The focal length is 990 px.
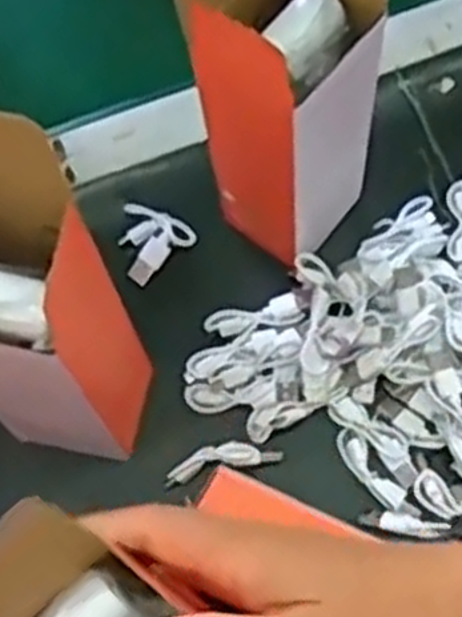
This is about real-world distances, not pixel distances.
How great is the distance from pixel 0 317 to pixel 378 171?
0.962 feet

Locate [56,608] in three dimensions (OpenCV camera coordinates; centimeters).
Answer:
(-6.0, 10.3, 33.8)

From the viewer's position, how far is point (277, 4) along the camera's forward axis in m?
0.476

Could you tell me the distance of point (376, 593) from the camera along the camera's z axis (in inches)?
13.05

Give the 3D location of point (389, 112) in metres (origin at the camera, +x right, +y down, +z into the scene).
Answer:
(0.098, -0.118, 0.618)

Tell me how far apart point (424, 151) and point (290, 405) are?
7.40 inches

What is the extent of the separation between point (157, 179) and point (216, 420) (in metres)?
0.149

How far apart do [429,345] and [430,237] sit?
6.9 centimetres

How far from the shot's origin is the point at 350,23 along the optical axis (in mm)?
453

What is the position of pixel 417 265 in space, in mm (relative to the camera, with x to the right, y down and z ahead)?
(107, -24, 566)

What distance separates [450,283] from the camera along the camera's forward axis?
561mm

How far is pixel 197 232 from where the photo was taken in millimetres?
589

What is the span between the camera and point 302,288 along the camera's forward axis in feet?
1.885

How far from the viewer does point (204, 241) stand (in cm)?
58.8

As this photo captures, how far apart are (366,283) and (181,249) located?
0.109m

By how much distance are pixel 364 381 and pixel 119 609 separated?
0.783 feet

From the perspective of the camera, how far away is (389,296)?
553 mm

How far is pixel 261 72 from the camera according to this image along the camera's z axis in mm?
424
